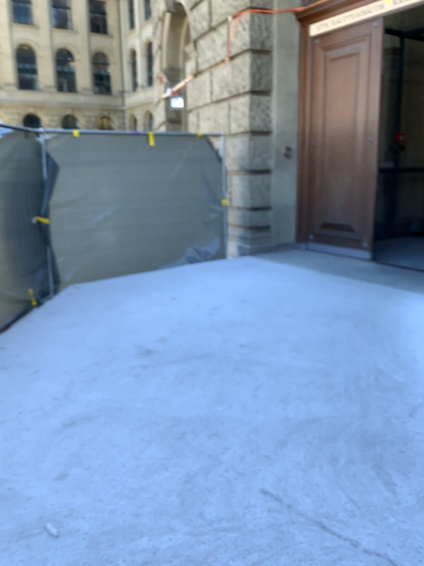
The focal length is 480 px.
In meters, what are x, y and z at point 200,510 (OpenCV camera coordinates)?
(-0.05, 0.94, 1.96)

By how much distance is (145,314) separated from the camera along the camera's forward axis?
14.3 feet

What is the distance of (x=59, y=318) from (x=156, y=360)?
143 cm

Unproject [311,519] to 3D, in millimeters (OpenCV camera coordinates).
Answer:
(392, 947, 1896)

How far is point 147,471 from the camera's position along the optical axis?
7.21ft

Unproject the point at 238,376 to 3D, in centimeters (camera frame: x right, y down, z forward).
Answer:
(17, 61, 308)

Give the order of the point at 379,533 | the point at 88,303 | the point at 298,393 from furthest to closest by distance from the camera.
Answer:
the point at 88,303 > the point at 298,393 > the point at 379,533

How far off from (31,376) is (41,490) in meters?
1.22

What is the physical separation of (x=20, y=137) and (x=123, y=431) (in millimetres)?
3501

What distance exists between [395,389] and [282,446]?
89cm

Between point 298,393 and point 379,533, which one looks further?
point 298,393

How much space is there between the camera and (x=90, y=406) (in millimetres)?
2766

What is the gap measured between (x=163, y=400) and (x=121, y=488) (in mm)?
756

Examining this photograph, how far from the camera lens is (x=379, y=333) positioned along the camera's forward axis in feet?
11.9

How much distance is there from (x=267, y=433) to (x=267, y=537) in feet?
2.19

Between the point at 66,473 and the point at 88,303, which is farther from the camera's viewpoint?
the point at 88,303

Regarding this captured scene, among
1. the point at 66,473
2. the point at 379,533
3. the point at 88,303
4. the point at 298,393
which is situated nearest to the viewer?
the point at 379,533

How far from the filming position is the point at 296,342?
356 centimetres

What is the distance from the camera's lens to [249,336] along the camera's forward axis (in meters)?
3.73

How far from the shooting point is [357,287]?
4.73 m

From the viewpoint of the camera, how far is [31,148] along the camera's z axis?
4.93m

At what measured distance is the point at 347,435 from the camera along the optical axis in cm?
241

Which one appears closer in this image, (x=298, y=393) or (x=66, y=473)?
(x=66, y=473)
